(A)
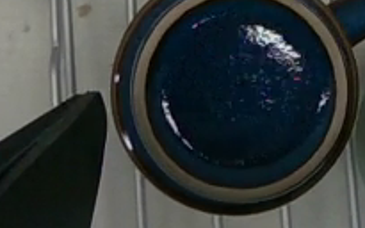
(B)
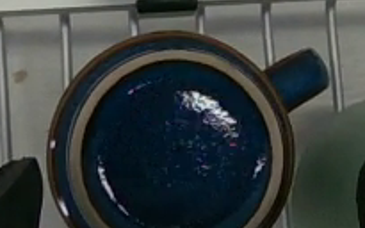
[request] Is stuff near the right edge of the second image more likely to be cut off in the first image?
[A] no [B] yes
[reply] [B]
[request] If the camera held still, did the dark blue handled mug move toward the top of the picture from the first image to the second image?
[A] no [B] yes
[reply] [A]
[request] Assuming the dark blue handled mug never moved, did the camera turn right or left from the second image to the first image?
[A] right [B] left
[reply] [B]
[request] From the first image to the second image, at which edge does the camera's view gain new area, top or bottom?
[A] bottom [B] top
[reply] [B]
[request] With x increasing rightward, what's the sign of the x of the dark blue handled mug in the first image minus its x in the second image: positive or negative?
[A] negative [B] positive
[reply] [B]
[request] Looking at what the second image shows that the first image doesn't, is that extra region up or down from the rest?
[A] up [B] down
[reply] [A]
